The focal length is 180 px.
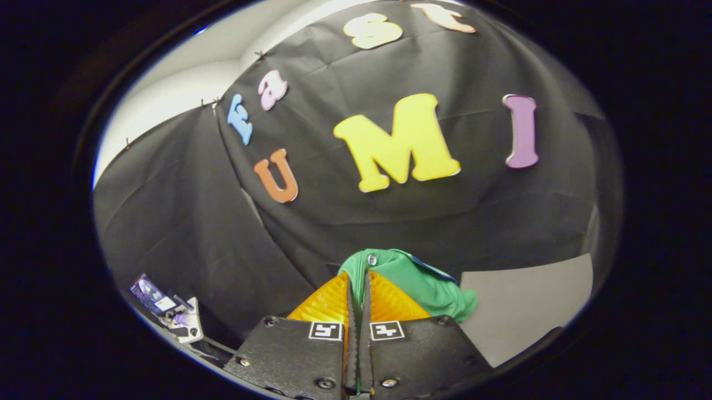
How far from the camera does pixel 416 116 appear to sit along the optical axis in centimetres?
43.6

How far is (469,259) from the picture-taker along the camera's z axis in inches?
24.30

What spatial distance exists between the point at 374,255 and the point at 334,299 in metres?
0.064

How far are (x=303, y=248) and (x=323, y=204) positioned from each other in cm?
43.2

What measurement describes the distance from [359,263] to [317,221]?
0.716m

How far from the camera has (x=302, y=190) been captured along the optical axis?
75.5 cm

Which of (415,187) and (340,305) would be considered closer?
(340,305)

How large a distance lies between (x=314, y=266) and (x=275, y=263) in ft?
0.869

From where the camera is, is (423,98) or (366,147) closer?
(423,98)

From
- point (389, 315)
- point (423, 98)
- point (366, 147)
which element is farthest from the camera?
point (366, 147)

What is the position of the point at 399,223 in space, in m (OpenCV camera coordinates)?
(0.146, 0.092, 0.666)

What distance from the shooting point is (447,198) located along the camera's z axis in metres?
0.554

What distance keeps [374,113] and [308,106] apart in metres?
0.230

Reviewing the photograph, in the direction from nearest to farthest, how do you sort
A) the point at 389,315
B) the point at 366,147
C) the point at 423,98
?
the point at 389,315 → the point at 423,98 → the point at 366,147

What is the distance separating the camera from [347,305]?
8.8cm

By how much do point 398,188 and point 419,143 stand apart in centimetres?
19.3

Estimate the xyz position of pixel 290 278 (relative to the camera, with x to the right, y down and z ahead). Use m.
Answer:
(-0.484, 0.590, 1.049)

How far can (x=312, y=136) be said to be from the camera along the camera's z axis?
579mm

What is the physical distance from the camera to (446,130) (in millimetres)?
430

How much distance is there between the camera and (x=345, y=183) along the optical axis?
0.657 m

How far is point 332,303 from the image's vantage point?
0.090 m

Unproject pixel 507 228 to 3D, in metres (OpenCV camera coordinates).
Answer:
(0.559, 0.114, 0.504)

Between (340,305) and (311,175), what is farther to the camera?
(311,175)
